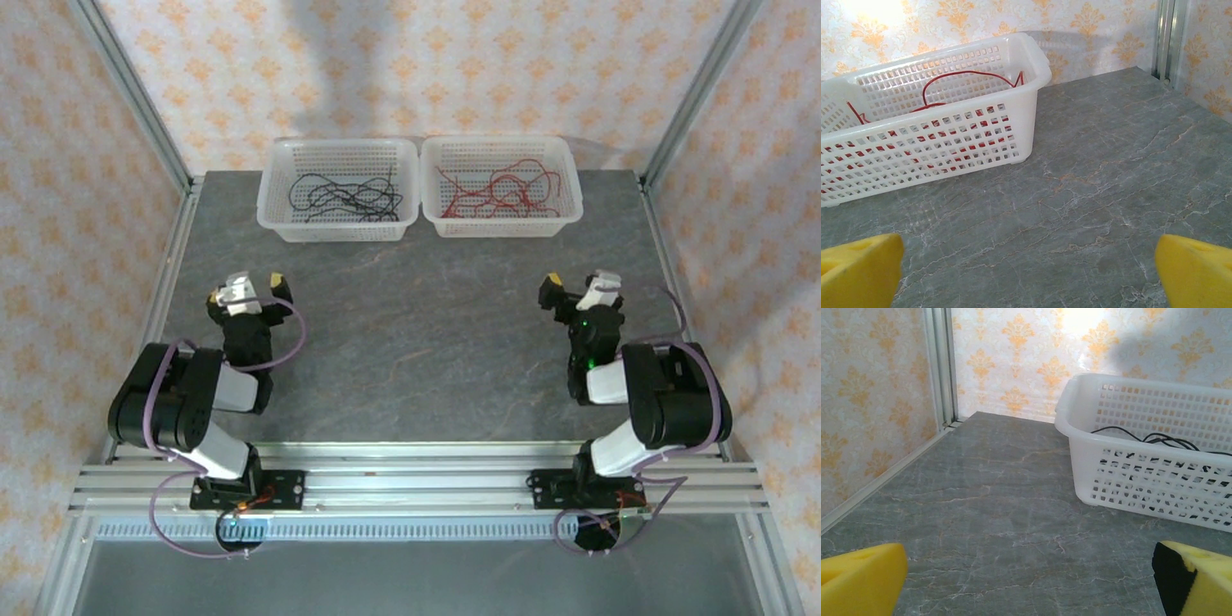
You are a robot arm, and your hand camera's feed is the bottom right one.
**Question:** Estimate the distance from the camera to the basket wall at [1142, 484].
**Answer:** about 26.2 cm

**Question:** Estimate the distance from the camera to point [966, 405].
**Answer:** about 54.5 cm

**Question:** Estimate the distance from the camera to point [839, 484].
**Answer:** about 33.8 cm

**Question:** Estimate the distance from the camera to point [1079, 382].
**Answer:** about 40.4 cm

